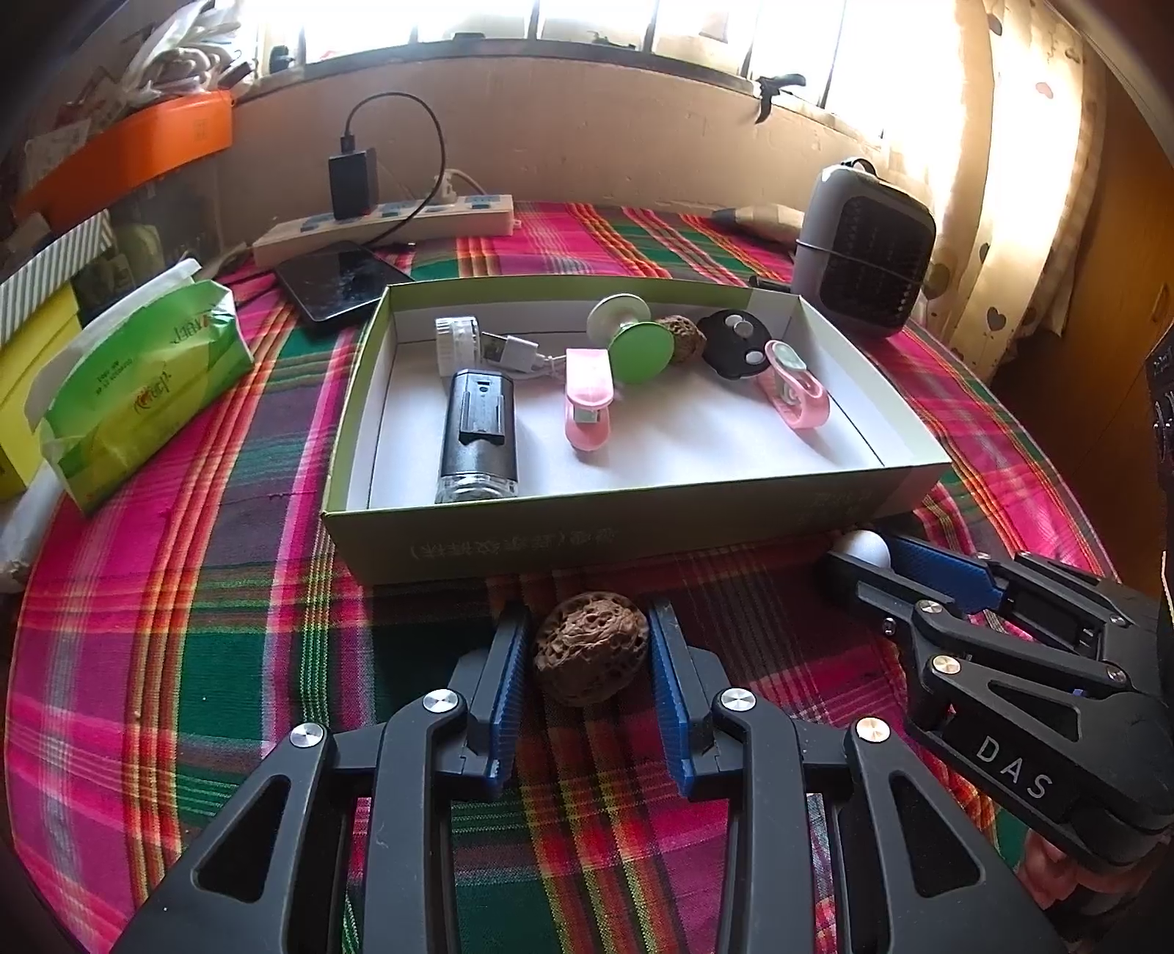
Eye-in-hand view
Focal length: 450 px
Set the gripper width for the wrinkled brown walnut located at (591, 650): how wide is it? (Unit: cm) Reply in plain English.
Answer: Best guess: 3.0 centimetres.
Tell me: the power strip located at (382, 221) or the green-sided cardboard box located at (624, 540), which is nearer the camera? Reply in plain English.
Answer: Should be the green-sided cardboard box.
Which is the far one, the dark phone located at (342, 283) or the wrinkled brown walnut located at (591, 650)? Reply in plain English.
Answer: The dark phone sits farther back.
